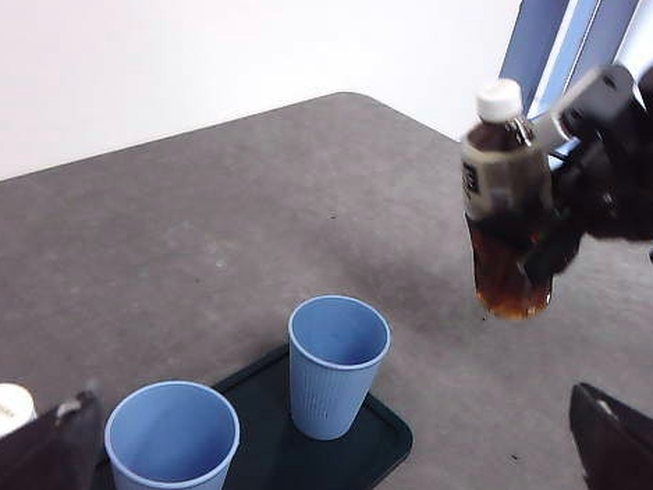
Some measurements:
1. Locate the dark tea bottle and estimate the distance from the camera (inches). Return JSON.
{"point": [504, 205], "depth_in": 19}
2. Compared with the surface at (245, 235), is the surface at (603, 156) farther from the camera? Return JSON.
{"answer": false}
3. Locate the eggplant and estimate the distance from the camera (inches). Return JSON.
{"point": null, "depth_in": null}
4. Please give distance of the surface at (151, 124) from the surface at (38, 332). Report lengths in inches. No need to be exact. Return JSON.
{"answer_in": 16}
